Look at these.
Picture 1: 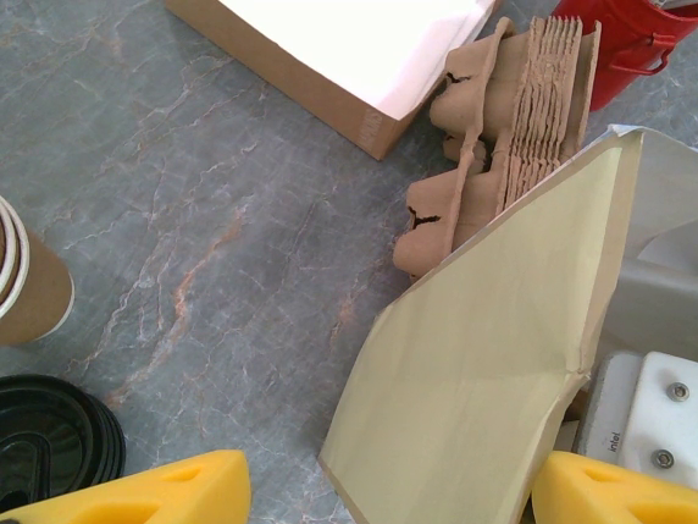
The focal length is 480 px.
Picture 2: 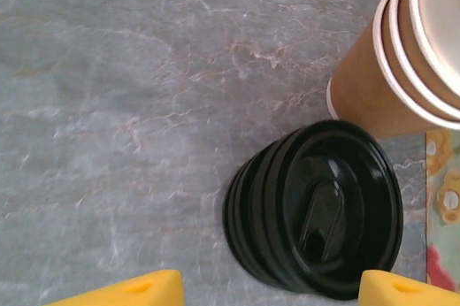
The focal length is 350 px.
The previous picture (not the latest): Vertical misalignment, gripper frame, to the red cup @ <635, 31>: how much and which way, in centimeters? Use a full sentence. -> To line the gripper up with the red cup @ <635, 31> in its own frame, it must move 9.3 cm up.
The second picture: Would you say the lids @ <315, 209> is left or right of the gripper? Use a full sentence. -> The lids @ <315, 209> lies to the gripper's right.
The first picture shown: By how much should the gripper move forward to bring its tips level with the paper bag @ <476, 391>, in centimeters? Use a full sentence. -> Moving straight along its axis, the tool tip reaches the level of the paper bag @ <476, 391> after 3.1 cm.
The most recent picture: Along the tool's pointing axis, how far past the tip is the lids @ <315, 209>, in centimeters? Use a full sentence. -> Moving straight along its axis, the tool tip reaches the level of the lids @ <315, 209> after 9.5 cm.
